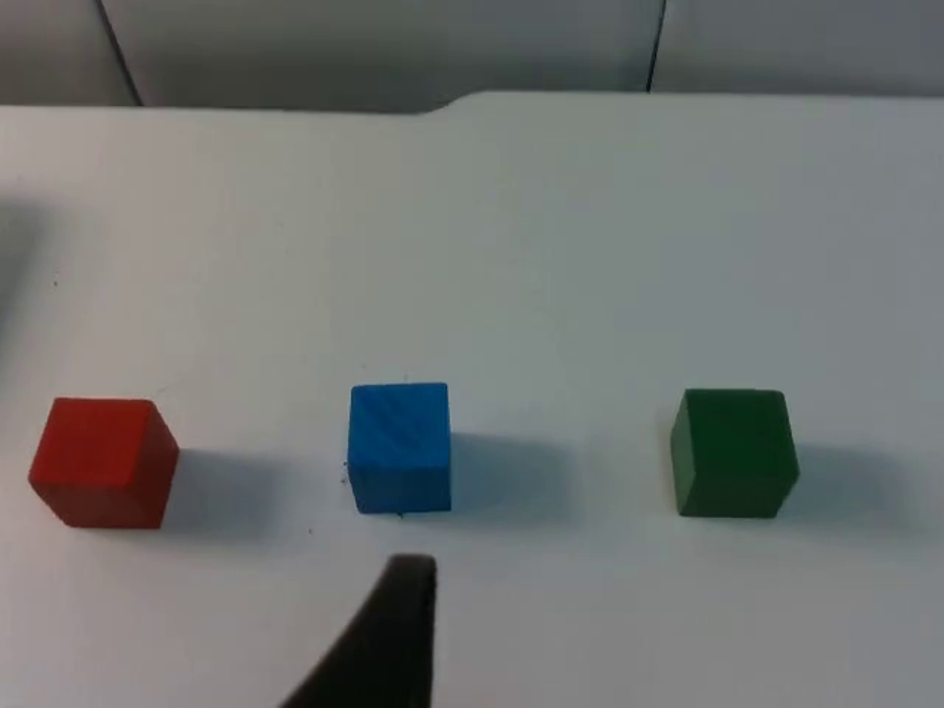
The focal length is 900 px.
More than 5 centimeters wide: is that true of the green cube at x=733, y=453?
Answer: yes
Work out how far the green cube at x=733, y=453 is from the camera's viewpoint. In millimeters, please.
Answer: 436 millimeters
